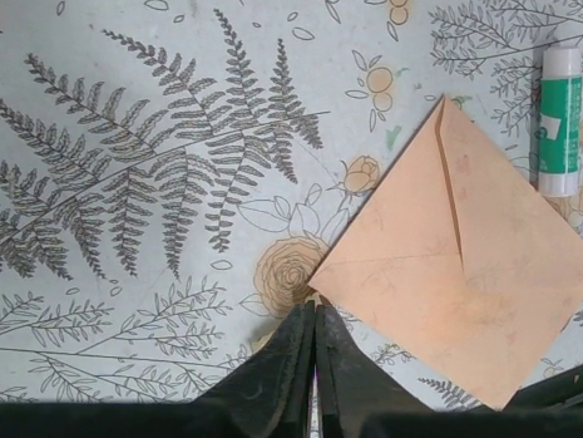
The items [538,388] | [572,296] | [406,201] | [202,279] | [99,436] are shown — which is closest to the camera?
[99,436]

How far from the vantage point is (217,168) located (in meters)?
0.234

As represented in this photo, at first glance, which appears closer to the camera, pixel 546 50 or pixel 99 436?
pixel 99 436

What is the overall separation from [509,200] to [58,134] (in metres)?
0.218

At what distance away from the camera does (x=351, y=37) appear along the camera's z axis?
0.239 m

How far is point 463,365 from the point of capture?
300 millimetres

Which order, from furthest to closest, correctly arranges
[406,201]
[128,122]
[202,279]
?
[406,201] → [202,279] → [128,122]

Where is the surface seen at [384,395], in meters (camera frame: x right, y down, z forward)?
(0.015, 0.028, 0.082)

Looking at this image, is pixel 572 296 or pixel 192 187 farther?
pixel 572 296

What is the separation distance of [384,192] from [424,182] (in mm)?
22

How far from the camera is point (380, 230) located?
0.861 ft

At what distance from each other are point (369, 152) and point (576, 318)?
183mm

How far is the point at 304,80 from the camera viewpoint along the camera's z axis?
9.35 inches

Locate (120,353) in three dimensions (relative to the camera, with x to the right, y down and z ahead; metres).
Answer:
(-0.075, 0.059, 0.239)

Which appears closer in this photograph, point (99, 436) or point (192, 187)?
point (99, 436)

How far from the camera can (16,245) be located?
0.217m

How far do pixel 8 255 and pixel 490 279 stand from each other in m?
0.233

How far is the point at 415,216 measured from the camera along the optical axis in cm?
26.6

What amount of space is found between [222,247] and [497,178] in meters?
0.145

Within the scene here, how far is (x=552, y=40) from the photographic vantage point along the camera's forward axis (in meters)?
0.272

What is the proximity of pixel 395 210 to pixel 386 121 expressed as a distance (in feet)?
0.141

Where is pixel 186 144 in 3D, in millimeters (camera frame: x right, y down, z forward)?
(-43, -30, 228)

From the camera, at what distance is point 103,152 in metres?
0.219
